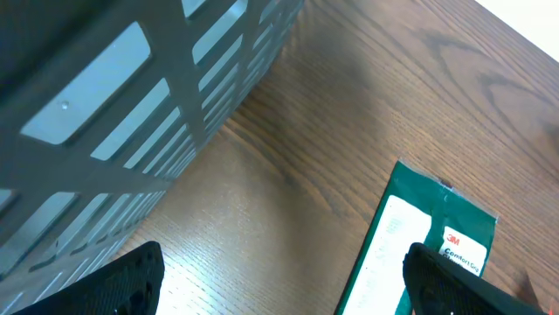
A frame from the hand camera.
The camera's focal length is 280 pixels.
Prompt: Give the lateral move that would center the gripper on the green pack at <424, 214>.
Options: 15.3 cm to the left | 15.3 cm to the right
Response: 15.3 cm to the right

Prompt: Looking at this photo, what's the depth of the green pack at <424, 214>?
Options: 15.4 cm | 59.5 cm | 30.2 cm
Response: 30.2 cm

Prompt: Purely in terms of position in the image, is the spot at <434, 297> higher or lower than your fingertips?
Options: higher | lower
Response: lower

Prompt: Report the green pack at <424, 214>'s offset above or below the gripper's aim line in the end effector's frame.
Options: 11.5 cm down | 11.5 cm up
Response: 11.5 cm down

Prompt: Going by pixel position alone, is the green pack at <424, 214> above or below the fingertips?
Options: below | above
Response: above

